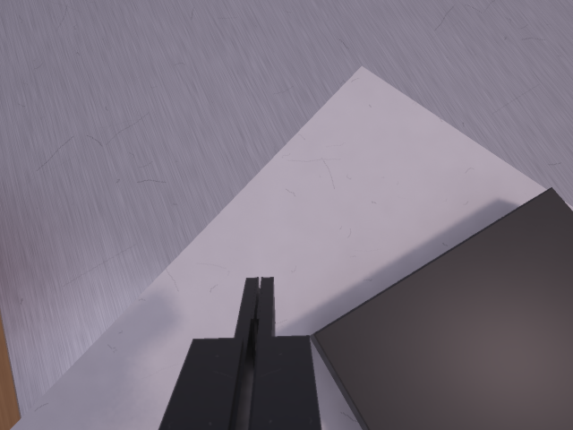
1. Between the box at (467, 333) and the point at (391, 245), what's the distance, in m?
I'd say 0.070m.
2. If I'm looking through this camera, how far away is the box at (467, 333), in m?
Its depth is about 0.202m.
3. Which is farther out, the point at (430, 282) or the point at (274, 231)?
The point at (274, 231).
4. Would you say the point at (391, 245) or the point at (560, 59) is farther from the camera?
The point at (560, 59) lies farther out.
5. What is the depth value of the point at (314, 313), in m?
Maybe 0.234m.
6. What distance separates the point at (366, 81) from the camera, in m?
0.293m.
